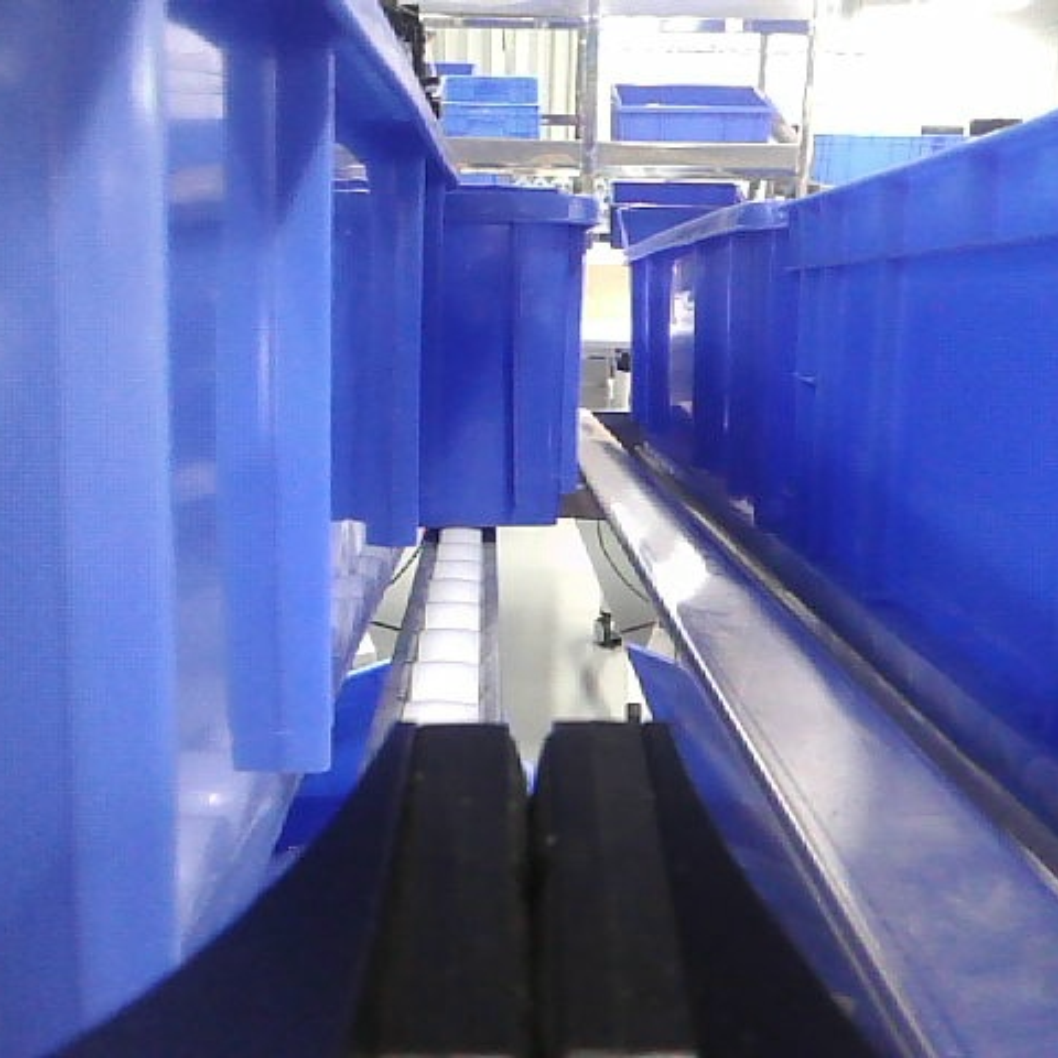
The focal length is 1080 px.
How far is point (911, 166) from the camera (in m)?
0.372
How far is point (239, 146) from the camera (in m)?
0.219
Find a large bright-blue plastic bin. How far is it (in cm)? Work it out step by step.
Position in the image: (505, 270)
Edge pixels: (491, 523), (516, 189)
Apparent span = sqrt((516 - 491)^2 + (523 - 189)^2) = 335 px
Actual span: about 17.9 cm
Depth = focal length * actual span / apparent span = 1080 * 17.9 / 335 = 57.7 cm
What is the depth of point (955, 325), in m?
0.349
